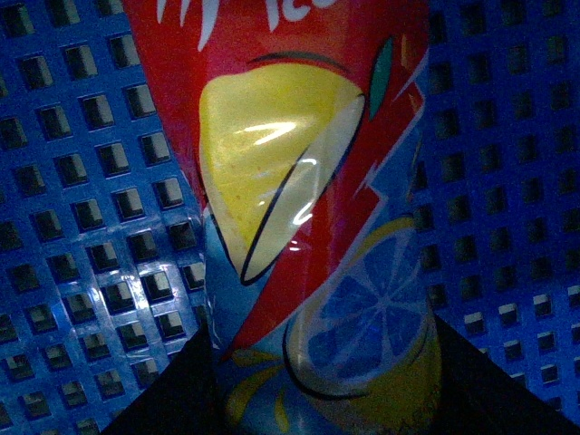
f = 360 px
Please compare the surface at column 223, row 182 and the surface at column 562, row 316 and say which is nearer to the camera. Measured from the camera, the closer of the surface at column 223, row 182 and the surface at column 562, row 316 is the surface at column 223, row 182.
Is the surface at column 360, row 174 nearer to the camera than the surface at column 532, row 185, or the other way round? Of the surface at column 532, row 185 and the surface at column 360, row 174, nearest the camera position is the surface at column 360, row 174.
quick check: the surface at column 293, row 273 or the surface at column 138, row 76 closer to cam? Between the surface at column 293, row 273 and the surface at column 138, row 76, the one more in the foreground is the surface at column 293, row 273.
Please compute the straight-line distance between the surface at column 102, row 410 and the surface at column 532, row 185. Straight-line distance, the surface at column 102, row 410 to the surface at column 532, row 185: 17.1 cm.
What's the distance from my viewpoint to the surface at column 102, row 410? The z-distance from the camera to the surface at column 102, row 410 is 12.7 cm.
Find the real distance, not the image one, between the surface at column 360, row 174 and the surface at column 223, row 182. A straight line from the surface at column 360, row 174 to the surface at column 223, row 182 would be 2.4 cm long.
